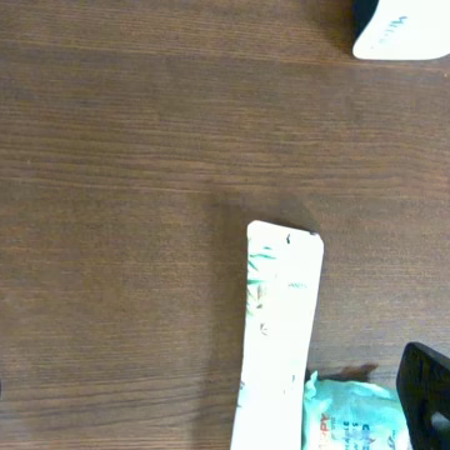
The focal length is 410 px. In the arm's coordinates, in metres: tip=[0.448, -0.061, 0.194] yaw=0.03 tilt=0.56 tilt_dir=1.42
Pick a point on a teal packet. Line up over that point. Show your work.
Teal packet: at (354, 418)
Spot straight below the gripper: (167, 299)
Offset right in the picture: about 0.127 m
Offset up in the picture: about -0.079 m
Picture right, in the arm's axes = (cos(yaw), sin(yaw)) = (cos(0.03), sin(0.03)) = (1.000, 0.030)
Picture up, in the arm's axes = (-sin(yaw), cos(yaw)) = (-0.030, 1.000)
Move = offset right * picture right + offset up * picture up = 0.127 * (1.000, 0.030) + (-0.079) * (-0.030, 1.000) = (0.129, -0.075) m
Goal = tip + move = (0.448, -0.061) + (0.129, -0.075) = (0.577, -0.136) m
Length of the move = sqrt(0.129^2 + (-0.075)^2) = 0.149 m
Lined up before moving (within 0.02 m)? 0.149 >= 0.02, so no
